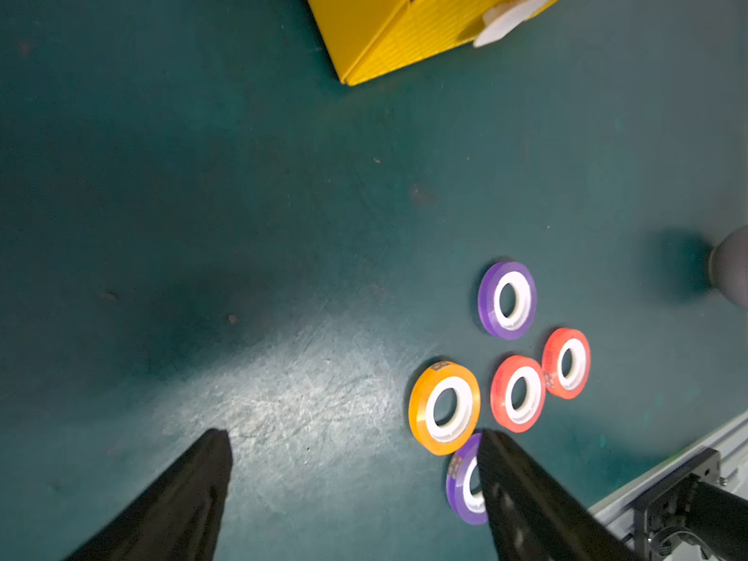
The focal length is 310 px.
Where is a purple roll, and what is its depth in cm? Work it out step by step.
Pixel: (461, 481)
Edges: (462, 447), (468, 523)
Size in the image = √((468 − 462)² + (523 − 447)²) = 76 px
True size ≈ 5.0 cm
Depth = focal length × true size / size in the image = 310 × 5.0 / 76 = 20.4 cm
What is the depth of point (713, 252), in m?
0.394
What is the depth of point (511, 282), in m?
0.230
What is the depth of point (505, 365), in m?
0.227
